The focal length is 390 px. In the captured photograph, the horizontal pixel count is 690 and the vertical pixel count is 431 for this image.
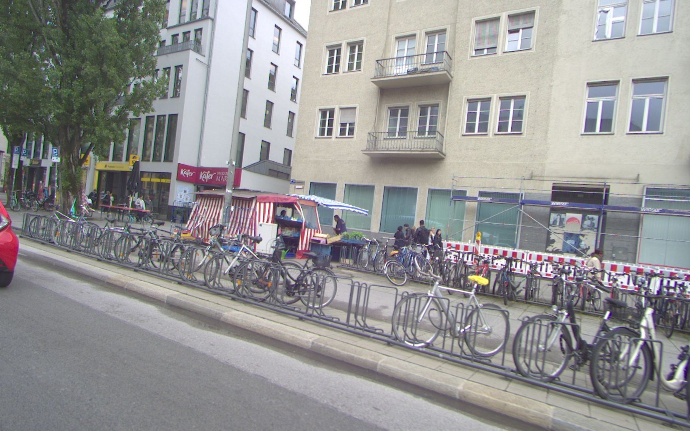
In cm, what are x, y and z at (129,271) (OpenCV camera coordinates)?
(-426, 107, 766)

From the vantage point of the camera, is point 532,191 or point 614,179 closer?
point 614,179

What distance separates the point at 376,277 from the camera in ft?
37.0

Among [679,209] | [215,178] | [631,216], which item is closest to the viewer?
[679,209]

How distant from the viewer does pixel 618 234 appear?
16172 millimetres

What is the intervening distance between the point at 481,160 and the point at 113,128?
18191 millimetres

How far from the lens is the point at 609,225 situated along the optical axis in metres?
16.4

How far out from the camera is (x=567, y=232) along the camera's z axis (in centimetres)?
1716

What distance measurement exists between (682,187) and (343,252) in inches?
527

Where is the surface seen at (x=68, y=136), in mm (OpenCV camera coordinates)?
(-14087, -3881, 19886)

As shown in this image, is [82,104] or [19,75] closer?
[19,75]

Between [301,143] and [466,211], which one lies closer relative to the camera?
[466,211]

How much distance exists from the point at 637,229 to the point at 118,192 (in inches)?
1555

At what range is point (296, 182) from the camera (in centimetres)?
2538

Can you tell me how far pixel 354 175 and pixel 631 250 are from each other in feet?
45.1

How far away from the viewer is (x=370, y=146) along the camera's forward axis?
22636mm

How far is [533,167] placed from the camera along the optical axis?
1809 centimetres

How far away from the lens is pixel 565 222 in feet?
56.6

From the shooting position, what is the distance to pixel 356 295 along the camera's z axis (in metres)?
8.26

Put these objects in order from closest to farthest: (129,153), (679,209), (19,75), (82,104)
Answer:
1. (679,209)
2. (19,75)
3. (82,104)
4. (129,153)

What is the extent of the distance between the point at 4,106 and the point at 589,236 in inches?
1097

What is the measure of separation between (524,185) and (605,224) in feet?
11.8

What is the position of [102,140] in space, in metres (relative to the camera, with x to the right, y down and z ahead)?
(-11.72, -3.47, 18.92)
